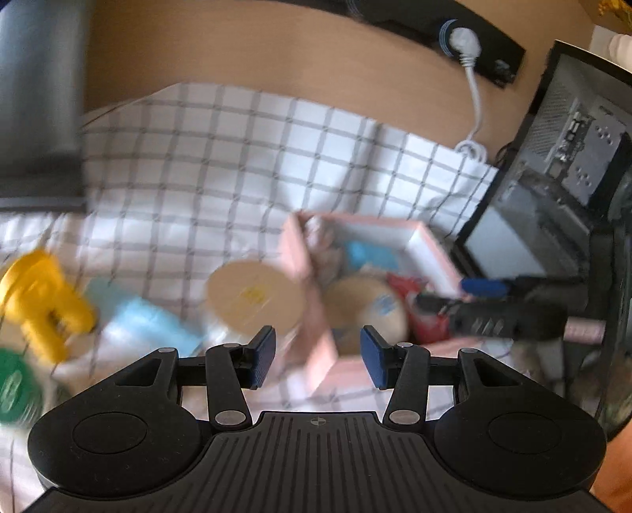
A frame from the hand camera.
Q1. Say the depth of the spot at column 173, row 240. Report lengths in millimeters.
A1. 316 mm

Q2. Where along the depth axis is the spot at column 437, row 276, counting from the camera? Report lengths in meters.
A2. 0.400 m

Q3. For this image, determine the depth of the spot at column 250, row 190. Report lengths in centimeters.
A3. 35.4 cm

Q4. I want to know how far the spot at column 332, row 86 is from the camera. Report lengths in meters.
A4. 0.329 m

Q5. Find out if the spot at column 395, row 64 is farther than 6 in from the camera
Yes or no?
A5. yes

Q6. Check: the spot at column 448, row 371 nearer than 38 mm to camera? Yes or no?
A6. no

